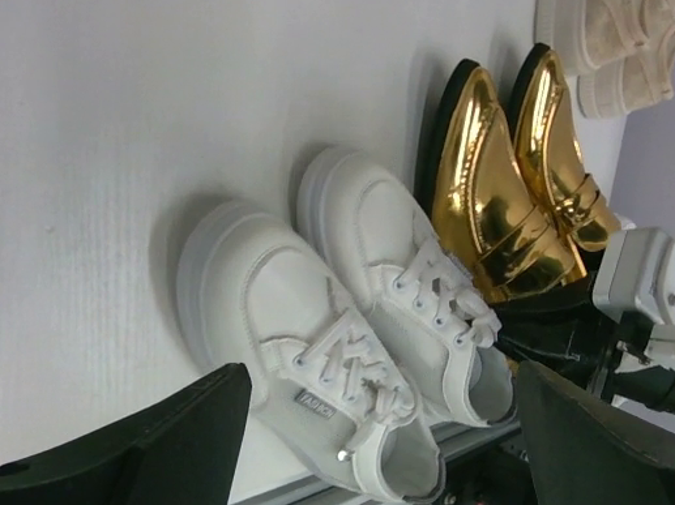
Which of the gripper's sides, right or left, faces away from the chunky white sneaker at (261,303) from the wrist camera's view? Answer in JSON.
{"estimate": "right"}
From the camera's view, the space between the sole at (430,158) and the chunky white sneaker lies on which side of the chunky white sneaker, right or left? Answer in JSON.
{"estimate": "right"}
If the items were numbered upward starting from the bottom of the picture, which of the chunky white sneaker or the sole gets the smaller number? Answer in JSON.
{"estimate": "the chunky white sneaker"}
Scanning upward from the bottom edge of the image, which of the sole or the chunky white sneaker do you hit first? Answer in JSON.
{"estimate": "the chunky white sneaker"}
